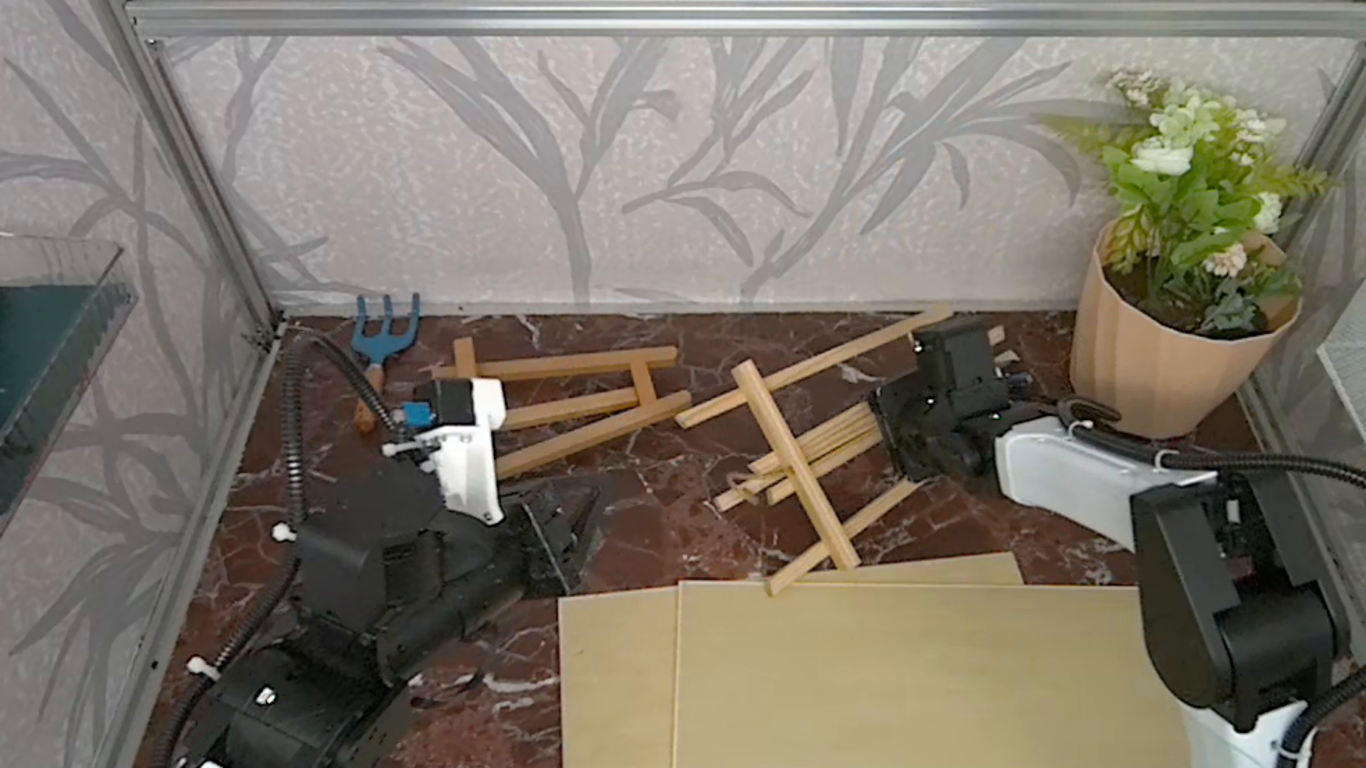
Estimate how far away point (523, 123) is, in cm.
107.4
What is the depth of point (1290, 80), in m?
1.04
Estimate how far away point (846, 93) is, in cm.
105.2
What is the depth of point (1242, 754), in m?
0.59
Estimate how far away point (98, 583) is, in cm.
95.1
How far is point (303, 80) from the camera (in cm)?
103.2
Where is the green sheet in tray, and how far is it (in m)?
(11, 356), 0.780 m
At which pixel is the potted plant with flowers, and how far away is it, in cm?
(1188, 288), 105.4 cm
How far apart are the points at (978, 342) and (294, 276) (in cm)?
82.2
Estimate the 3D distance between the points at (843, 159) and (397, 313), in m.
0.56
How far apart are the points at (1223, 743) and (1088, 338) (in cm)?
54.2
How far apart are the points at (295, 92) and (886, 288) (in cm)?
70.0
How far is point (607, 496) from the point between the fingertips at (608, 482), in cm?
1.6
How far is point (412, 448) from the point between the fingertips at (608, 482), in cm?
14.6
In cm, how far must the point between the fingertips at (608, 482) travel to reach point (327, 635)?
22.4
